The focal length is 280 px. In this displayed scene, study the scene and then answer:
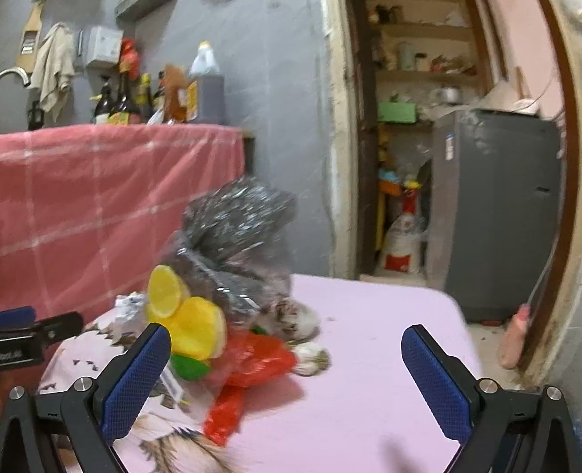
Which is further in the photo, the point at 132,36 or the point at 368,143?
the point at 368,143

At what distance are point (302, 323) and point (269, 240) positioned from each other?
0.349 ft

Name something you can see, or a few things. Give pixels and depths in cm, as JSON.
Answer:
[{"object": "red packet", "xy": [254, 364], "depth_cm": 16.9}, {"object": "lemon packet", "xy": [187, 315], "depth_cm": 17.4}, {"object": "grey appliance", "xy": [505, 216], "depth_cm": 78.6}]

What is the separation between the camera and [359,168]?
0.679m

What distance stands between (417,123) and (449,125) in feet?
2.336

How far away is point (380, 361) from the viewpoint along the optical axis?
0.231 m

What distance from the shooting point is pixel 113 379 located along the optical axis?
63 mm

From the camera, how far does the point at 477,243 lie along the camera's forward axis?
85.5 centimetres

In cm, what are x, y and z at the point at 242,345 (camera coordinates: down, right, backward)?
(6.8, -3.0, -16.3)

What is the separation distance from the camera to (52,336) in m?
0.125

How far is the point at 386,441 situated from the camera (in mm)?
144

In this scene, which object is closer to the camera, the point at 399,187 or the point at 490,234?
the point at 490,234

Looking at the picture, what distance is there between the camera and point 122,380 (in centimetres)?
6.4

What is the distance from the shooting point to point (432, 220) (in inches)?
48.71

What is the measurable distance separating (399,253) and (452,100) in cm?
108.7

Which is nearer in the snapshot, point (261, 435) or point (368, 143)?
point (261, 435)

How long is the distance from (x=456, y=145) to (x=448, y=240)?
36.2 cm

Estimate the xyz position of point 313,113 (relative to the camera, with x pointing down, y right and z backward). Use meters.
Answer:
(-0.296, 0.056, -0.618)
